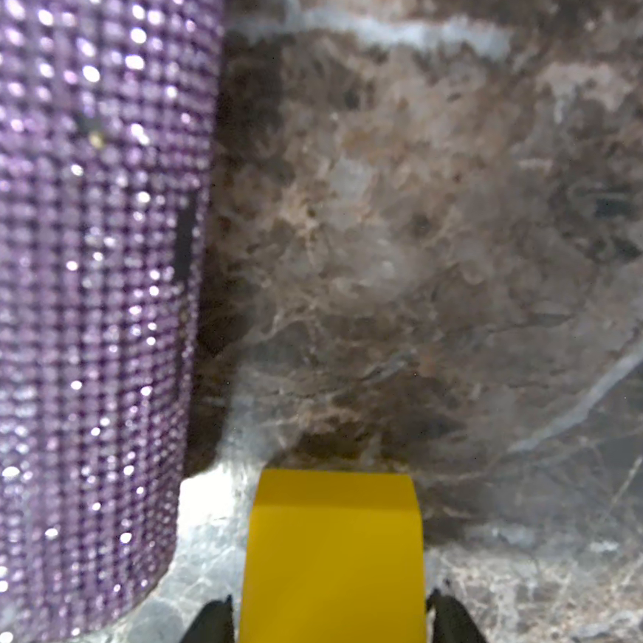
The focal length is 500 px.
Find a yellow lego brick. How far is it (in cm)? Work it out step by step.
Location: (332, 640)
Opposite edges: (242, 609), (425, 616)
Size in pixels = sqrt((425 - 242)^2 + (616 - 609)^2) = 183 px
Actual size: about 3.1 cm
Distance from the camera = focal length * actual size / size in pixels = 500 * 3.1 / 183 = 8.5 cm
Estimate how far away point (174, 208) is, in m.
0.063
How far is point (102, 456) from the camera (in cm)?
6.8
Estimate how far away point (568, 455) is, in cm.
10.3
